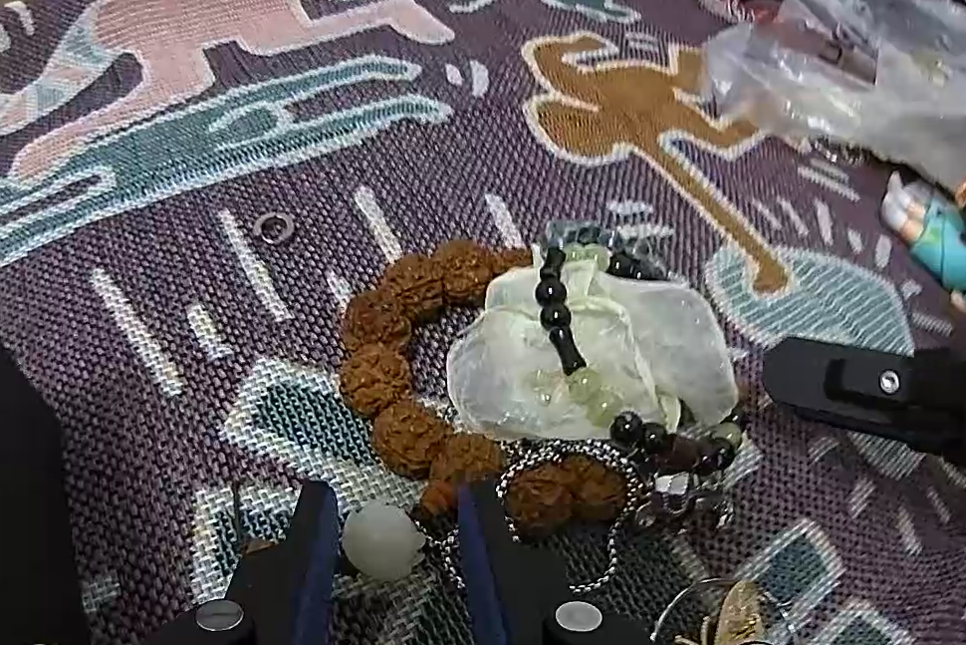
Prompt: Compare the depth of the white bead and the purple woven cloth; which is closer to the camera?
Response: The white bead

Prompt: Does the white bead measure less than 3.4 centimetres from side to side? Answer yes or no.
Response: Yes

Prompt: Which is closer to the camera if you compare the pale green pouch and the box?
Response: The box

